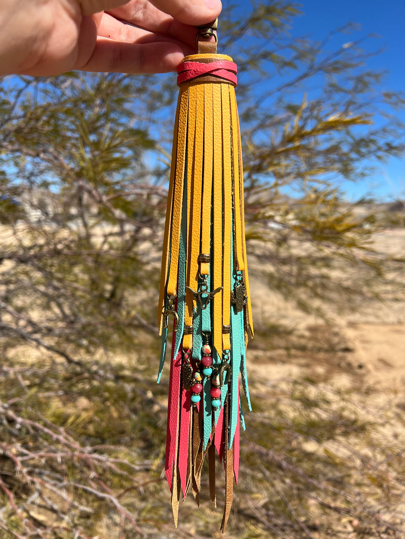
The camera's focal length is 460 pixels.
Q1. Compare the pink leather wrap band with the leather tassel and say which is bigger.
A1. the leather tassel

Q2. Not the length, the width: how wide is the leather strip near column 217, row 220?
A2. 4 mm

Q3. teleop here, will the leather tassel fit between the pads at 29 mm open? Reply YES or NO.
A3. NO

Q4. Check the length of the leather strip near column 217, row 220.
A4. 140 mm

